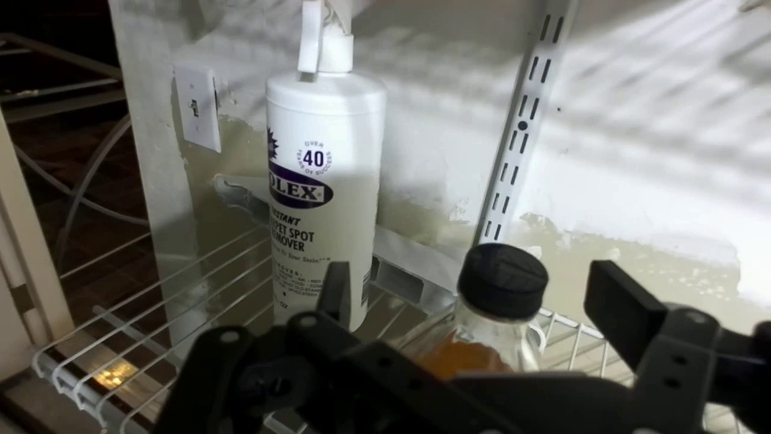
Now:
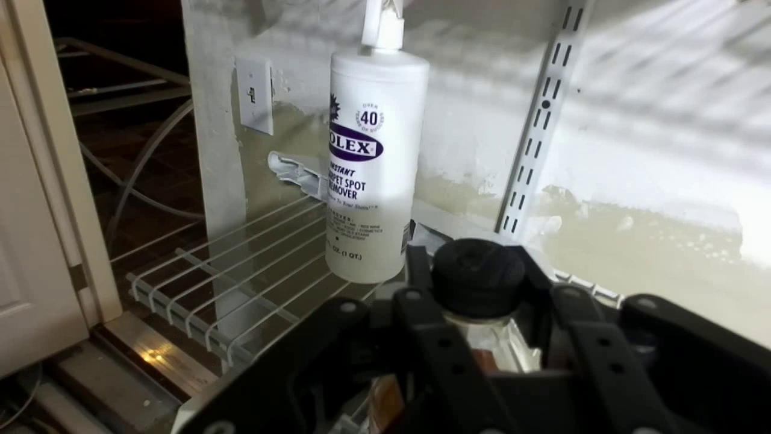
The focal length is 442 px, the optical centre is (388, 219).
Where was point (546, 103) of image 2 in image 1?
[522, 125]
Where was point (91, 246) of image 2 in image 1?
[36, 264]
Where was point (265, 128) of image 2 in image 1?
[212, 145]
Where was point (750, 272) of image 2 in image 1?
[749, 309]
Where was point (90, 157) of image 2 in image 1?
[31, 165]
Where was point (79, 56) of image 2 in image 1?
[20, 54]
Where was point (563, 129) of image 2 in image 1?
[542, 152]
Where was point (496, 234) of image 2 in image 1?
hidden
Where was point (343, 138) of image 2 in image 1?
[284, 182]
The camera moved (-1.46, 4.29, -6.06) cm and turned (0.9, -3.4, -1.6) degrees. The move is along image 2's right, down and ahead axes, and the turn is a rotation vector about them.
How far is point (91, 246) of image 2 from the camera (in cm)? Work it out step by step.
Same point in image 1: (36, 264)
Lens distortion: small
With the camera's turn undone = (36, 264) rotated by (-0.9, 3.4, 1.6) degrees = (75, 260)
Shift in x = 75 - 91 = -16 px
Pixels from centre = 75 - 388 = -313 px
Depth = (focal length * move right - pixels from centre * move ahead) / shift = (442 * (-1.46) - (-313) * (-6.06)) / (-16) = (-645.32 - 1896.78) / (-16) = -2542.1 / (-16) = 158.9 cm
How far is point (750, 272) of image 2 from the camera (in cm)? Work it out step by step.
Same point in image 1: (749, 309)
Lens distortion: small
With the camera's turn undone = (749, 309) rotated by (-0.9, 3.4, 1.6) degrees = (793, 332)
Shift in y = 332 - 272 = 60 px
Pixels from centre = 332 - 219 = 113 px
Depth = (focal length * move down - pixels from centre * move ahead) / shift = (442 * 4.29 - 113 * (-6.06)) / 60 = (1896.18 - (-684.78)) / 60 = 2580.96 / 60 = 43.0 cm
